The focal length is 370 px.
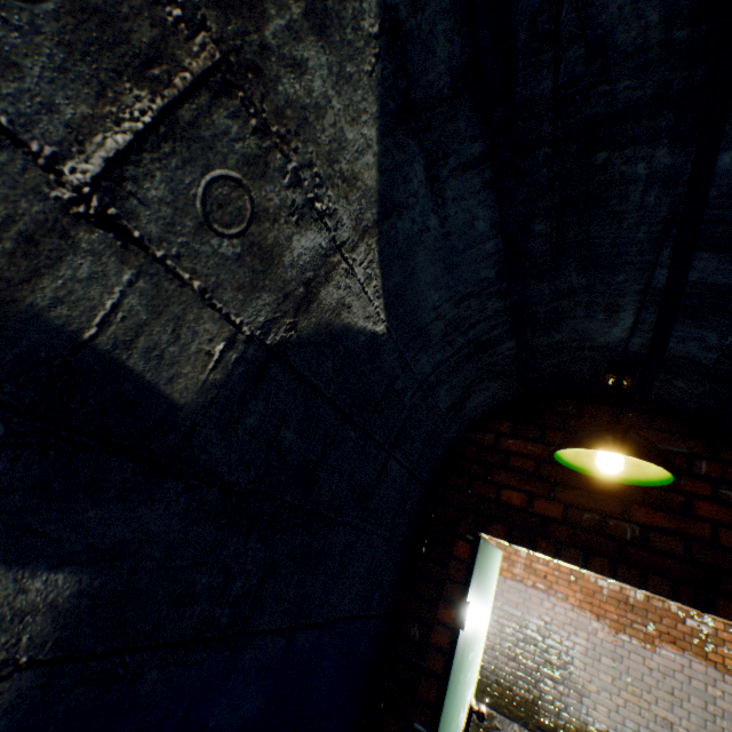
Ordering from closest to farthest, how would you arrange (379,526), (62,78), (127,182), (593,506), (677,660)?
(62,78), (127,182), (379,526), (593,506), (677,660)

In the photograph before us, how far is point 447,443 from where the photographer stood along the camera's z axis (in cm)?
215

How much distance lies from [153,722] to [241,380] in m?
0.76

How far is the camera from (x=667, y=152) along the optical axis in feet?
3.11

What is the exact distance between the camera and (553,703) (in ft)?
16.3

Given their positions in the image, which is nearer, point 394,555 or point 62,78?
point 62,78

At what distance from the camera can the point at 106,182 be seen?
1.86 feet

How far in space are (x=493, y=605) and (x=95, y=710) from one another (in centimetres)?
643

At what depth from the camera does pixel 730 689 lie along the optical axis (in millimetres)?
4426

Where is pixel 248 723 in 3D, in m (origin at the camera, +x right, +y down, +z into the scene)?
(-0.34, 1.04, 1.06)

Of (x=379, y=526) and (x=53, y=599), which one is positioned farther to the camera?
(x=379, y=526)

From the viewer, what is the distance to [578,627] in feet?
17.1

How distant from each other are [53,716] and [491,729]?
6.59 m

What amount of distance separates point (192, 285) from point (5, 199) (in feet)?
0.91

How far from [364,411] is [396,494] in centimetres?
64

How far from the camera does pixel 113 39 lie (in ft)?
1.72

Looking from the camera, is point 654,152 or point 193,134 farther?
point 654,152

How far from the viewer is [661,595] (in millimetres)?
1578

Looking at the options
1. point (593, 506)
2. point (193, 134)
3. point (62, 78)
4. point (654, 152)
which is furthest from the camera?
point (593, 506)

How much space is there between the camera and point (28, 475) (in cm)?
55

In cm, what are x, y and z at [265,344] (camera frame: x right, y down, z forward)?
(-25, -5, 90)

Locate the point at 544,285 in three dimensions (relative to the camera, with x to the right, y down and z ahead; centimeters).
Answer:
(70, -31, 142)

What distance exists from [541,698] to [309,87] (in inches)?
282
